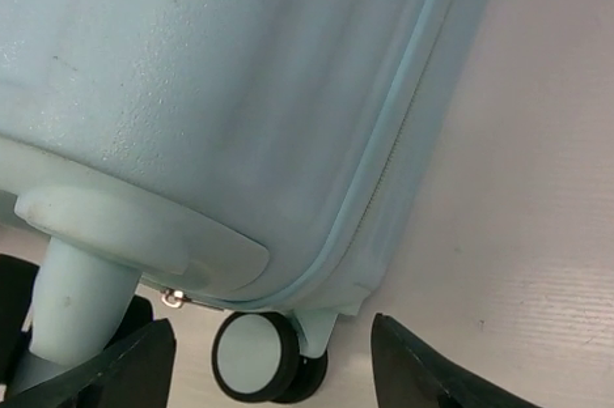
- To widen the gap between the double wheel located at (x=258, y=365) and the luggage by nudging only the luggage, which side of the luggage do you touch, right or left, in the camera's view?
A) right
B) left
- A) right
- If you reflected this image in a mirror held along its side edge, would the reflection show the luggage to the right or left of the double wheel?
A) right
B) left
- A) right
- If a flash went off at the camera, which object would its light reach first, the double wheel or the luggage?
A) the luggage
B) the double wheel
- A) the luggage
